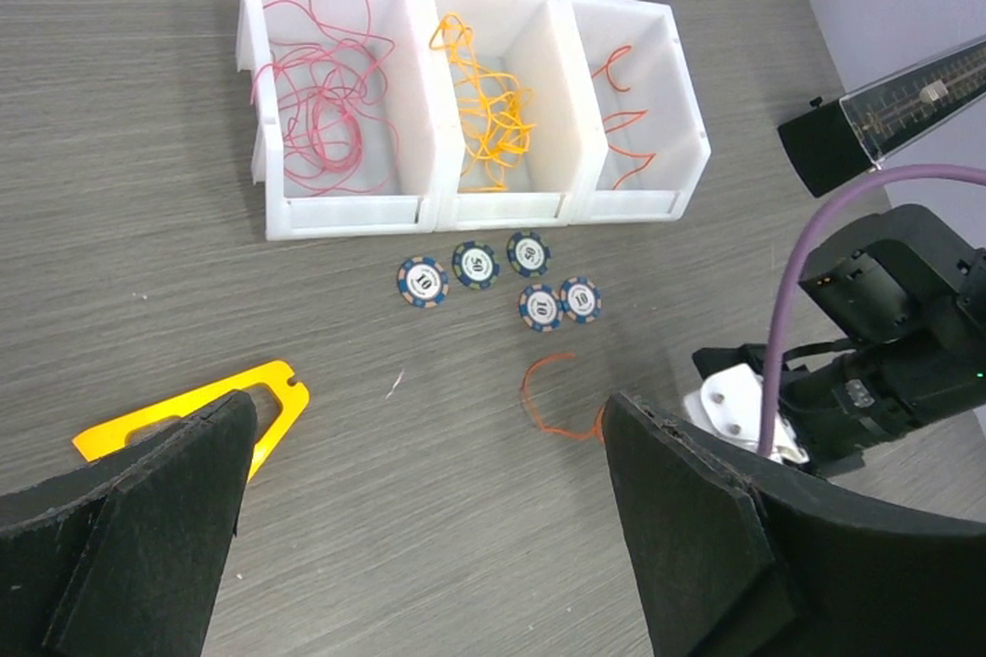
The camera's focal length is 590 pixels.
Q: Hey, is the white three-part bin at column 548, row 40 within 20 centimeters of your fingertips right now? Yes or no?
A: no
